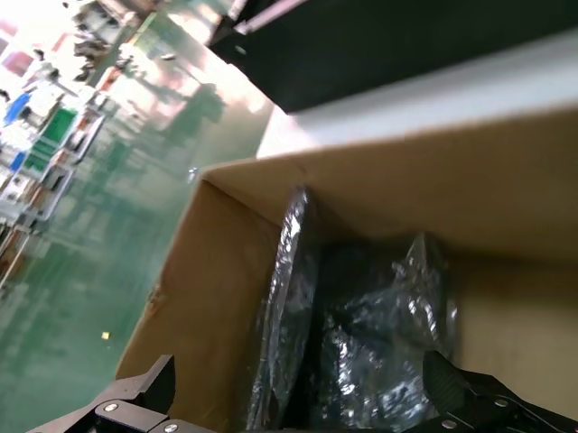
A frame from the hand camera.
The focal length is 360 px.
i need the depth for the bagged packs @ (379,353)
(in centimeters)

Measured from the camera, the bagged packs @ (379,353) is 26.5 cm away.

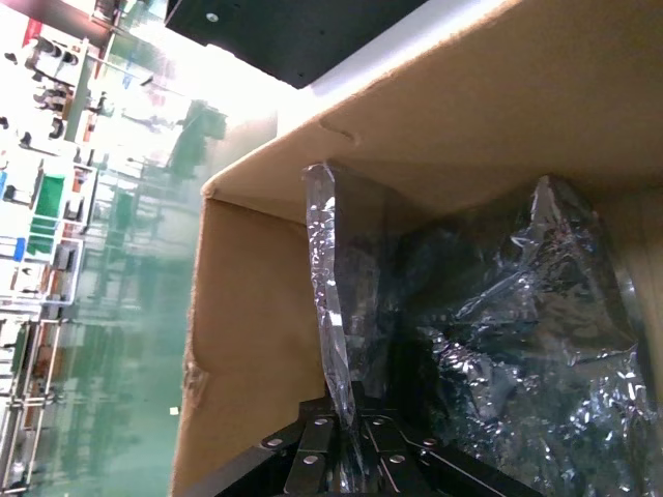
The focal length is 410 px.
i need the depth for point (493,117)
(in centimeters)

Measured from the camera, point (493,117) is 15.5 cm away.

